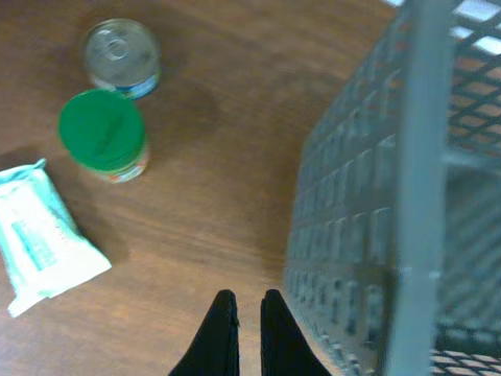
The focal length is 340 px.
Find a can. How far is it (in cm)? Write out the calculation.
Position in the image: (121, 48)
Endpoints: (85, 59), (159, 59)
Span in pixels = 159 − 85 = 74 px
True span ≈ 7.2 cm
Depth = focal length × true span ÷ span in pixels = 340 × 7.2 ÷ 74 = 33.1 cm
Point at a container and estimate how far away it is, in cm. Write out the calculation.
Position in the image: (102, 132)
Endpoints: (73, 157), (139, 114)
Span in pixels = √((139 − 73)² + (157 − 114)²) = 79 px
True span ≈ 6.4 cm
Depth = focal length × true span ÷ span in pixels = 340 × 6.4 ÷ 79 = 27.5 cm
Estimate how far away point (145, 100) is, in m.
0.378
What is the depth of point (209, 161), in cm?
38.2
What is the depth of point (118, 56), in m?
0.344
